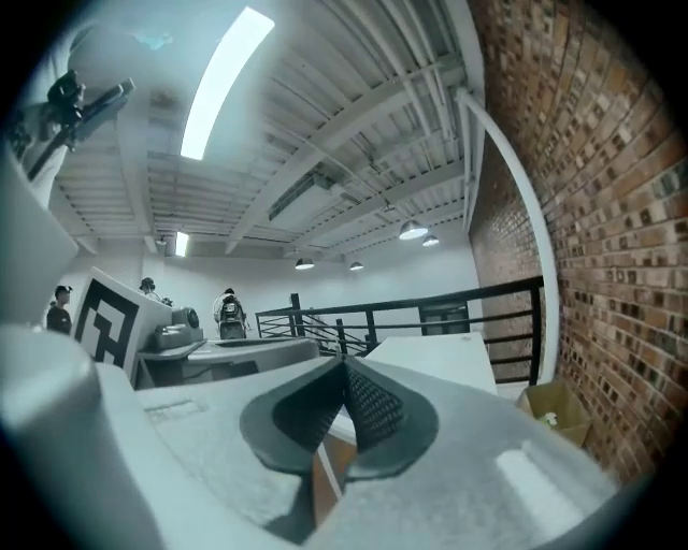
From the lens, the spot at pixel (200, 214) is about 237 cm away.
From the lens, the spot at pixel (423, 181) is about 256 cm away.
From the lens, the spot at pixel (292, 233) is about 444 cm away.
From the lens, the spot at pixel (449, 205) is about 390 cm away.
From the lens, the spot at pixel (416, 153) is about 199 cm away.
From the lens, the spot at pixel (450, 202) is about 383 cm away.
